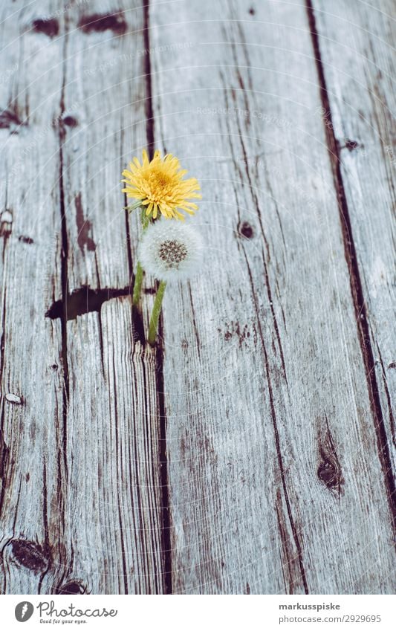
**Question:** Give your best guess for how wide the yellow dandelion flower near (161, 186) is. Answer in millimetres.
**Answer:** Around 42 millimetres.

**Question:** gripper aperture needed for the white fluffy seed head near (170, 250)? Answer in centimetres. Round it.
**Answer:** Around 3 centimetres.

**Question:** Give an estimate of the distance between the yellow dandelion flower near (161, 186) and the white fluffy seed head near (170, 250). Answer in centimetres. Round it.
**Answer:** Around 4 centimetres.

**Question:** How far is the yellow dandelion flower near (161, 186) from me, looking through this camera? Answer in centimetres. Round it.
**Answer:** Around 45 centimetres.

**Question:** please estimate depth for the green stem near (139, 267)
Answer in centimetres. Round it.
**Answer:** Around 47 centimetres.

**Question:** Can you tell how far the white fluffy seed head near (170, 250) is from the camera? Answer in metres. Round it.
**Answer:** Around 0.45 metres.

